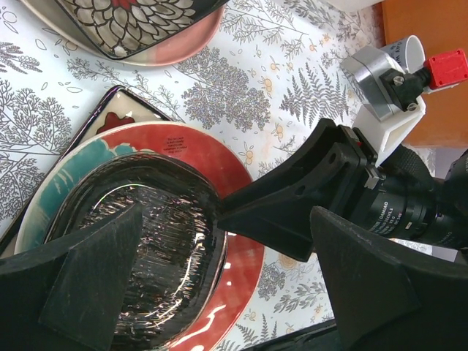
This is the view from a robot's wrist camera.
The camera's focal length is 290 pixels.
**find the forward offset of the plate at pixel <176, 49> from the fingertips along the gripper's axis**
190 mm or so.

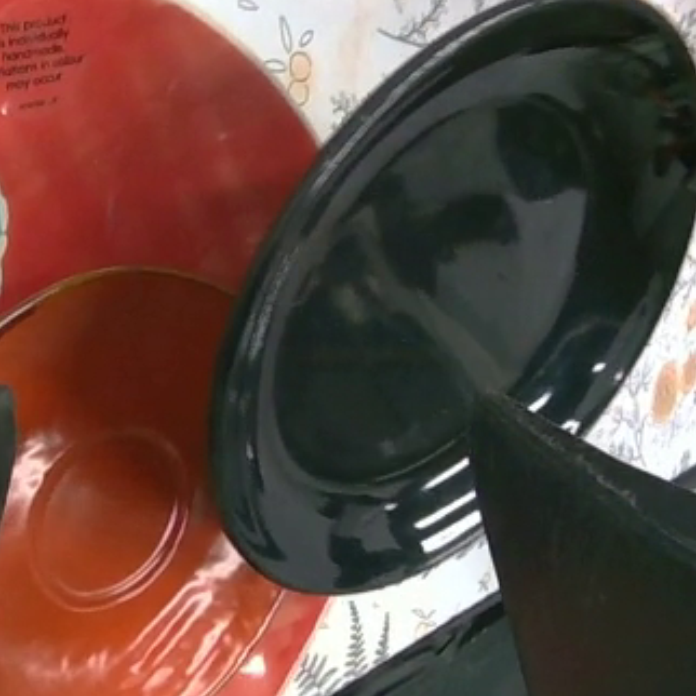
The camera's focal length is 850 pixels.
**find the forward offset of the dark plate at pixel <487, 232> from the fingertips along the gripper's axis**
61 mm or so.

